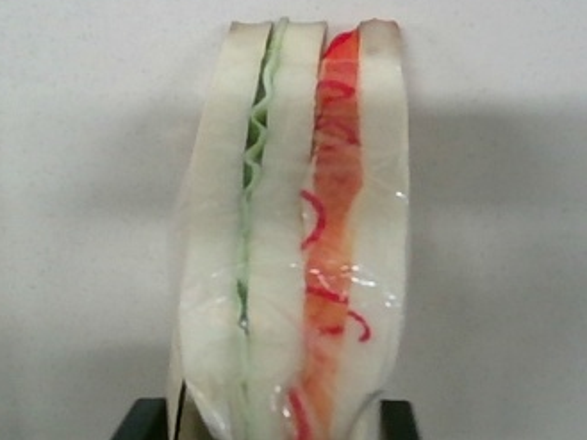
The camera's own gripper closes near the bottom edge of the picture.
Say the move that gets the fingers lined up with the small triangular white-bread sandwich at <289, 310>. Reply in plain English. Answer: The lateral and vertical move bringing the gripper in line with the small triangular white-bread sandwich at <289, 310> is 0.4 cm to the right and 3.5 cm up.
